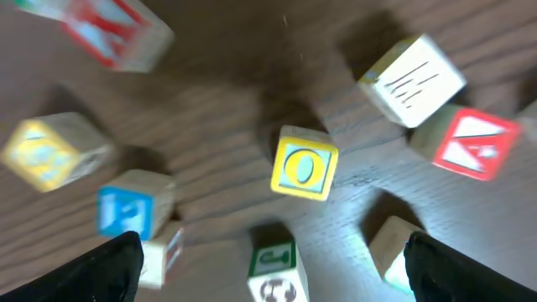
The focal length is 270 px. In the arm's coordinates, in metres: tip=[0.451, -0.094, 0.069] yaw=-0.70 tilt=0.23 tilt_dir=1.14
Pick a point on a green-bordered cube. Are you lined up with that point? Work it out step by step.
Green-bordered cube: at (277, 276)
Going straight down, the gripper lands at: (274, 195)
Error right in the image ≈ 0.003 m
Error up in the image ≈ -0.050 m
Image right, in the arm's axes = (cos(yaw), sin(yaw)) = (cos(-0.70), sin(-0.70)) = (0.765, -0.644)
Image up, in the arm's axes = (-sin(yaw), cos(yaw)) = (0.644, 0.765)
Move = error right * image right + error up * image up = 0.003 * (0.765, -0.644) + (-0.050) * (0.644, 0.765) = (-0.030, -0.040) m
New position = tip + move = (0.451, -0.094) + (-0.030, -0.040) = (0.421, -0.134) m
Length of the move = sqrt((-0.030)^2 + (-0.040)^2) = 0.050 m
Lined up (within 0.02 m)? 0.050 >= 0.02, so no
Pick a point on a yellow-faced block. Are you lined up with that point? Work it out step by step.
Yellow-faced block: at (47, 155)
Going straight down, the gripper lands at: (274, 195)
Error right in the image ≈ -0.121 m
Error up in the image ≈ 0.018 m
Image right, in the arm's axes = (cos(yaw), sin(yaw)) = (cos(-0.70), sin(-0.70)) = (0.765, -0.644)
Image up, in the arm's axes = (-sin(yaw), cos(yaw)) = (0.644, 0.765)
Move = error right * image right + error up * image up = -0.121 * (0.765, -0.644) + 0.018 * (0.644, 0.765) = (-0.081, 0.092) m
New position = tip + move = (0.451, -0.094) + (-0.081, 0.092) = (0.370, -0.002) m
Length of the move = sqrt((-0.081)^2 + 0.092^2) = 0.123 m
Lined up (within 0.02 m)? 0.123 >= 0.02, so no
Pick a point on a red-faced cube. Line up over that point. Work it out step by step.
Red-faced cube: at (465, 138)
Going straight down, the gripper lands at: (274, 195)
Error right in the image ≈ 0.089 m
Error up in the image ≈ 0.032 m
Image right, in the arm's axes = (cos(yaw), sin(yaw)) = (cos(-0.70), sin(-0.70)) = (0.765, -0.644)
Image up, in the arm's axes = (-sin(yaw), cos(yaw)) = (0.644, 0.765)
Move = error right * image right + error up * image up = 0.089 * (0.765, -0.644) + 0.032 * (0.644, 0.765) = (0.089, -0.033) m
New position = tip + move = (0.451, -0.094) + (0.089, -0.033) = (0.540, -0.127) m
Length of the move = sqrt(0.089^2 + (-0.033)^2) = 0.095 m
Lined up to begin with (within 0.02 m)? 0.095 >= 0.02, so no
